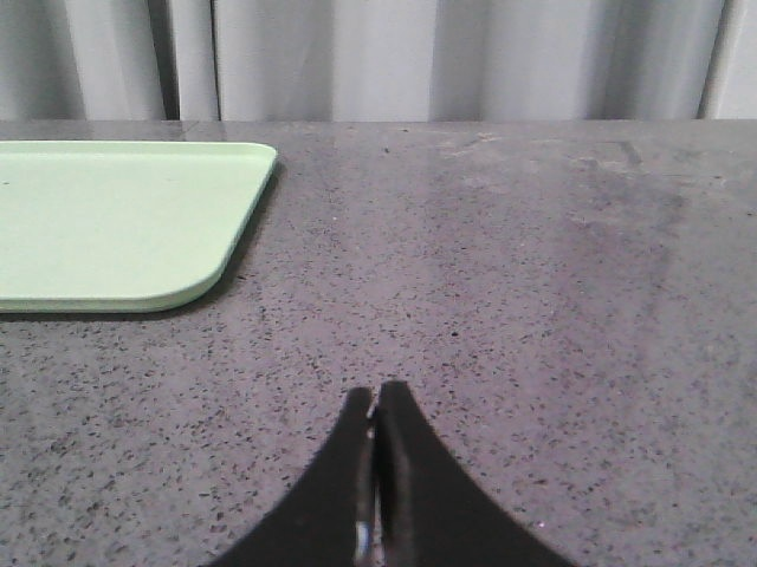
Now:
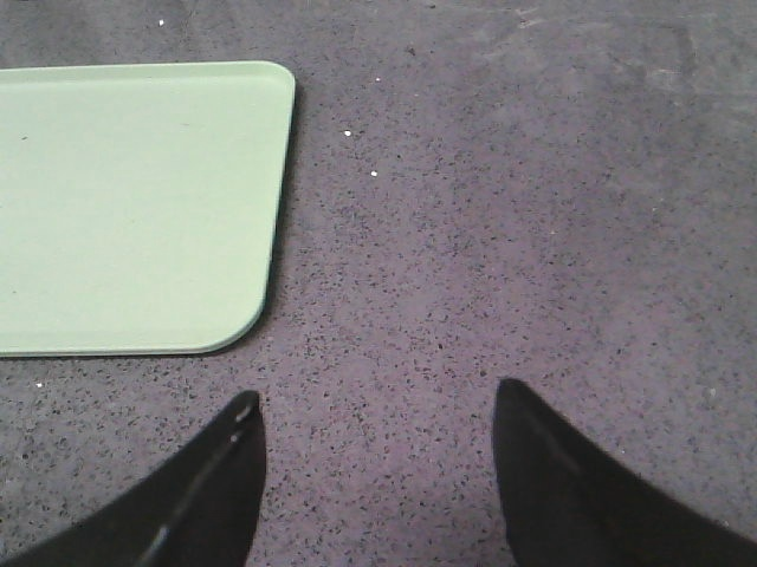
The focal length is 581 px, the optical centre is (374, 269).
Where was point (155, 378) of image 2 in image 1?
[84, 335]
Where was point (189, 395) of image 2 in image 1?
[119, 348]
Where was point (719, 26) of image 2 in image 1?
[658, 142]
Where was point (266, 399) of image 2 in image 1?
[208, 352]
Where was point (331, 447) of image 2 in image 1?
[278, 388]
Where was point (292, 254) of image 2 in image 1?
[257, 255]
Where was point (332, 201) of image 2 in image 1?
[303, 225]
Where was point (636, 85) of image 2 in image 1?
[590, 169]
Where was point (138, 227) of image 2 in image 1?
[101, 234]
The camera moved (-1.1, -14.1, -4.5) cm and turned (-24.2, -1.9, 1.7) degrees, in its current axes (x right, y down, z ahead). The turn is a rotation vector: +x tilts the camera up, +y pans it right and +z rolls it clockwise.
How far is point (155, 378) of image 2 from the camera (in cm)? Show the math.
In image 1: (84, 335)
Lens distortion: small
With the camera's turn undone = (84, 335) rotated by (24.2, 1.9, -1.7) degrees = (95, 93)
Disparity in y = 93 - 378 = -285 px
Pixels from centre = 93 - 269 = -176 px
Depth = (focal length · move down - pixels from centre · move ahead) / disparity = (581 · (-14.1) - (-176) · (-4.5)) / (-285) = (-8192.1 - 792) / (-285) = -8984.1 / (-285) = 31.5 cm
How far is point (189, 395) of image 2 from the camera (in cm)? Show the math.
In image 1: (119, 348)
Lens distortion: small
With the camera's turn undone = (119, 348) rotated by (24.2, 1.9, -1.7) degrees = (133, 106)
Disparity in y = 106 - 395 = -289 px
Pixels from centre = 106 - 269 = -163 px
Depth = (focal length · move down - pixels from centre · move ahead) / disparity = (581 · (-14.1) - (-163) · (-4.5)) / (-289) = (-8192.1 - 733.5) / (-289) = -8925.6 / (-289) = 30.9 cm
